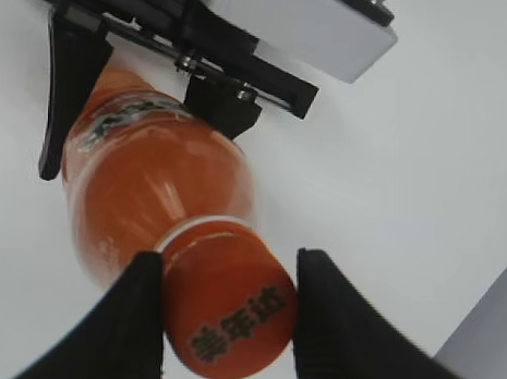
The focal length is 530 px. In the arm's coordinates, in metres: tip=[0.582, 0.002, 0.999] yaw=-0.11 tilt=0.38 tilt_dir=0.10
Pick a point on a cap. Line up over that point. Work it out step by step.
Cap: at (228, 316)
Spot straight below the gripper: (232, 294)
Offset right in the image ~ -0.005 m
Offset up in the image ~ 0.002 m
Image right, in the arm's axes = (cos(yaw), sin(yaw)) = (cos(-0.11), sin(-0.11)) = (0.994, -0.110)
Image up, in the arm's axes = (-sin(yaw), cos(yaw)) = (0.110, 0.994)
Move = offset right * image right + offset up * image up = -0.005 * (0.994, -0.110) + 0.002 * (0.110, 0.994) = (-0.005, 0.003) m
New position = tip + move = (0.582, 0.002) + (-0.005, 0.003) = (0.577, 0.005) m
Length of the move = sqrt((-0.005)**2 + 0.003**2) = 0.006 m
Lined up before moving (within 0.02 m)? 0.006 < 0.02, so yes
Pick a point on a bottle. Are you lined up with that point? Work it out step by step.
Bottle: at (154, 181)
Spot straight below the gripper: (232, 294)
Offset right in the image ~ -0.008 m
Offset up in the image ~ 0.016 m
Image right, in the arm's axes = (cos(yaw), sin(yaw)) = (cos(-0.11), sin(-0.11)) = (0.994, -0.110)
Image up, in the arm's axes = (-sin(yaw), cos(yaw)) = (0.110, 0.994)
Move = offset right * image right + offset up * image up = -0.008 * (0.994, -0.110) + 0.016 * (0.110, 0.994) = (-0.006, 0.017) m
New position = tip + move = (0.582, 0.002) + (-0.006, 0.017) = (0.576, 0.019) m
Length of the move = sqrt((-0.006)**2 + 0.017**2) = 0.018 m
Lined up (within 0.02 m)? 0.018 < 0.02, so yes
